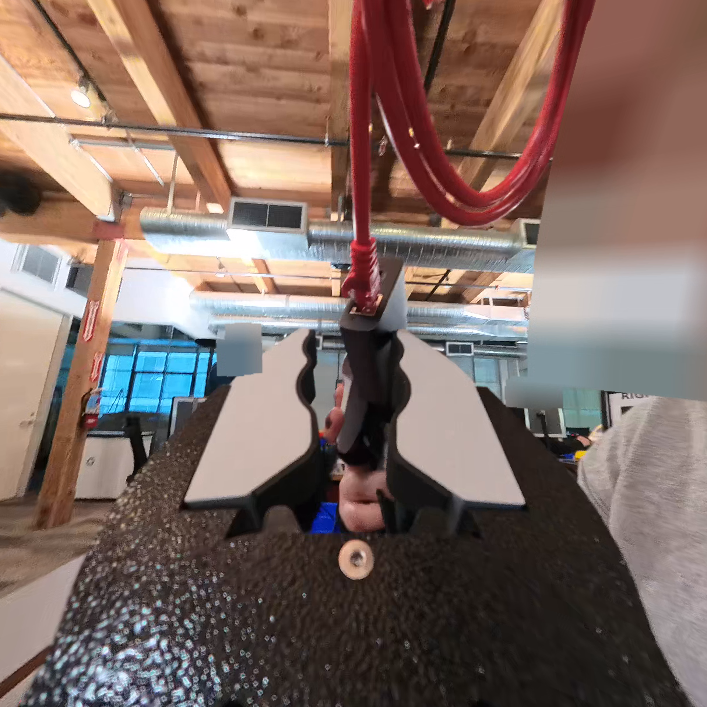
[request] how about the spot at (234,246), is it farther than 2 metres from the camera
(Y/N)
[reply] Y
[request] How distant is the spot at (310,593) from the spot at (255,52)?
[reply] 2.98 metres
[request] Distance of the spot at (428,280) relative to the spot at (473,66)?
[reply] 2.98 metres
[request] How far away does the spot at (489,47) sit from the point where this was shot?
[reply] 2.01 metres
[request] Figure out whether the spot at (473,66) or the spot at (310,593) is nearer the camera.
[reply] The spot at (310,593)
[request] Estimate the camera's range to the spot at (428,280).
[reply] 4.95 metres
